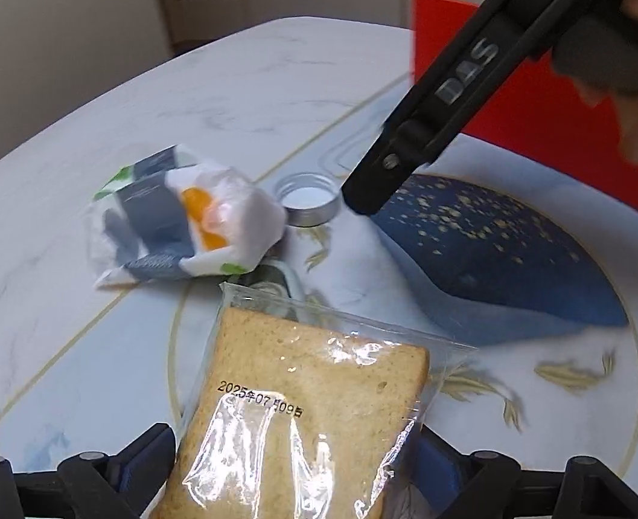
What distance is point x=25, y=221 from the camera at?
Around 0.300 meters.
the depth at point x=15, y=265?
Around 0.264 meters.
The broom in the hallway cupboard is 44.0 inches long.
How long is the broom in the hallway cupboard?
44.0 inches
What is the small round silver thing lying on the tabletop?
A metal cap or lid
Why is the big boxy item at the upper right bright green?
It's red, not green.
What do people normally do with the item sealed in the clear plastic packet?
Eat it
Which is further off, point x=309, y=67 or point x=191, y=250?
Point x=309, y=67.
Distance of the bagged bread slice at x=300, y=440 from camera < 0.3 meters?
Yes.
